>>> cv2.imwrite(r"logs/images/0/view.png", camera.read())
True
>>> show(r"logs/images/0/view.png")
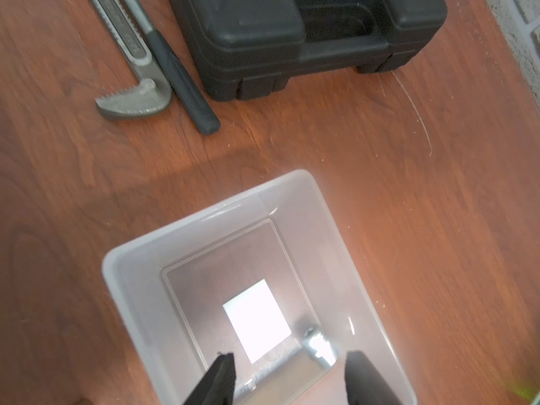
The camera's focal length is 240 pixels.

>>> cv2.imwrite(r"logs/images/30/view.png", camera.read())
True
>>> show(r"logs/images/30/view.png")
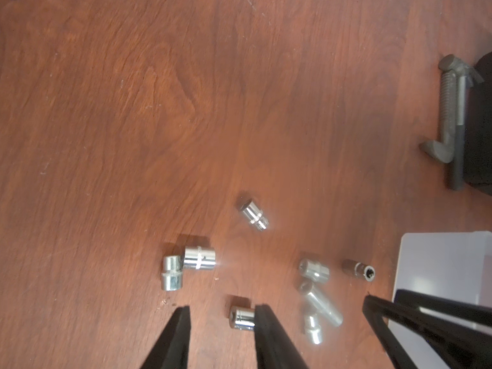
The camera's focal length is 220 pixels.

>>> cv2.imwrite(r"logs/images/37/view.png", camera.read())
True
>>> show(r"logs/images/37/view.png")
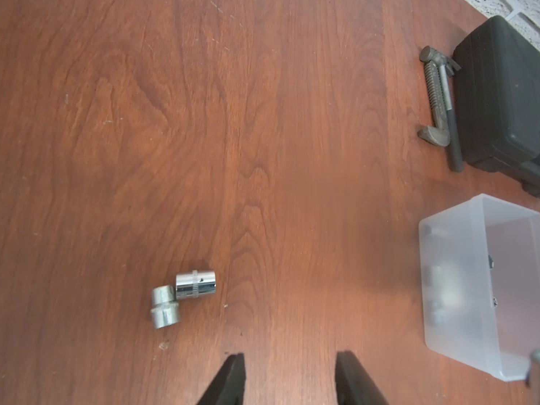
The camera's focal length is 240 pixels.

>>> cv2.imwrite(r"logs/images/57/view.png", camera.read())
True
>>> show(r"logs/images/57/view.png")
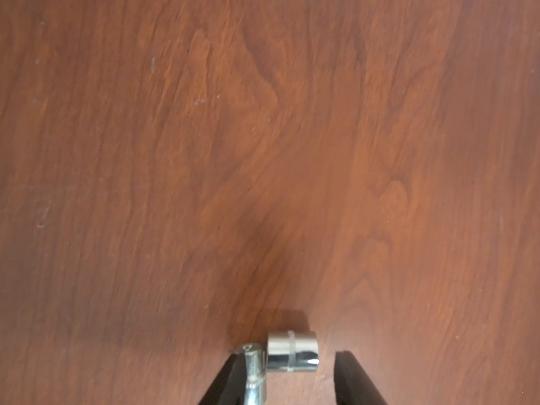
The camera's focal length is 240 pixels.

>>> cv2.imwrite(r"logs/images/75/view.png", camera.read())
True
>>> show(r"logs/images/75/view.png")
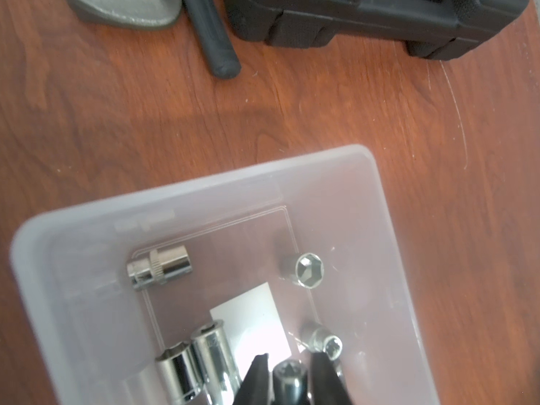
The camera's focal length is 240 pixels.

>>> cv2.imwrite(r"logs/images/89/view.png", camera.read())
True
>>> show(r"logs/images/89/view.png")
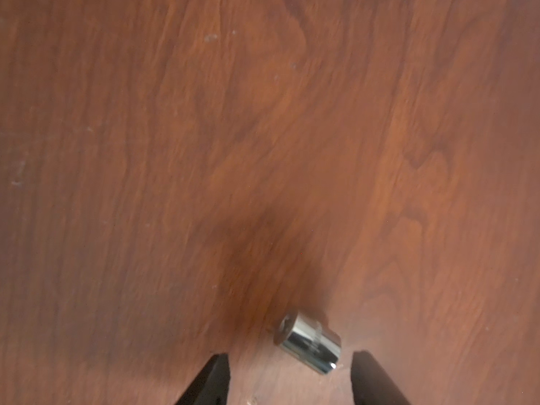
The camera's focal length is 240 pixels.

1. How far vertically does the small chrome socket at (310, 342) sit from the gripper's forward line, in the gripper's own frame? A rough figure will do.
Jog 2 mm up.
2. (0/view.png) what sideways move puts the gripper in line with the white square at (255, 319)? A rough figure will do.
Best guess: 29 mm to the left.
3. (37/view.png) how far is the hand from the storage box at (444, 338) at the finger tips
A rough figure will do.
Distance is 208 mm.
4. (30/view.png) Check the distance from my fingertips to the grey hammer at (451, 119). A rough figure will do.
380 mm from the fingertips.
